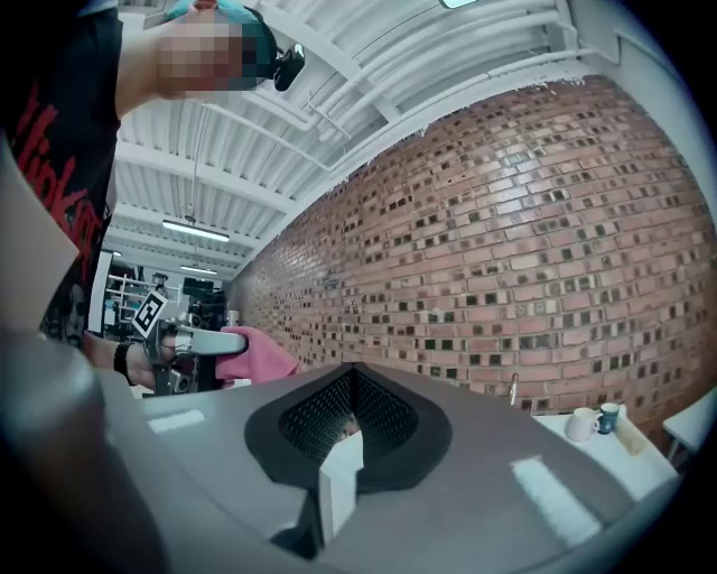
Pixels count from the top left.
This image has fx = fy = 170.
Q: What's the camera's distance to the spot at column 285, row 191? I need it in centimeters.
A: about 211.6 cm
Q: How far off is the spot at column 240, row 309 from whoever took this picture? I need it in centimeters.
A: about 354.9 cm
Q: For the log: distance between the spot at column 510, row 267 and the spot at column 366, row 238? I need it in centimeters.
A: about 81.2 cm
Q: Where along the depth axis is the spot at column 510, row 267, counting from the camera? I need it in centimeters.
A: about 52.8 cm
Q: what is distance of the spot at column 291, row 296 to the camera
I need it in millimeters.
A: about 1685 mm
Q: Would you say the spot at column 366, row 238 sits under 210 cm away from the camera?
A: yes
